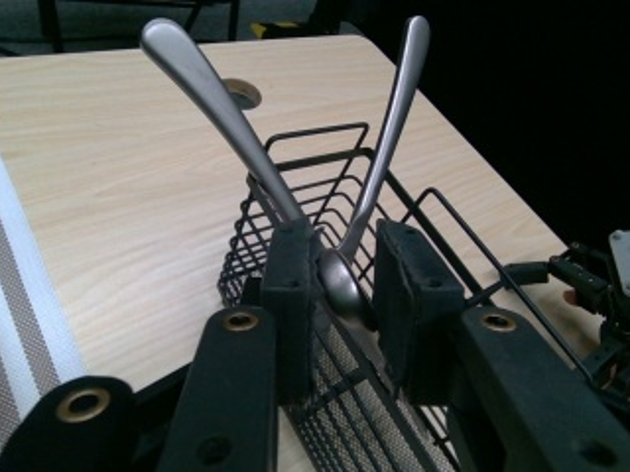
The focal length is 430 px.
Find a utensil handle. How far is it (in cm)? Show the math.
Location: (168, 46)
Edges: (150, 24), (292, 193)
Apparent size = √((292 − 150)² + (193 − 24)²) = 221 px
Real size ≈ 9.1 cm
Distance = focal length × real size ÷ apparent size = 430 × 9.1 ÷ 221 = 17.7 cm
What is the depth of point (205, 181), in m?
0.358
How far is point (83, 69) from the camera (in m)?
0.391
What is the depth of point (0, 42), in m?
1.244
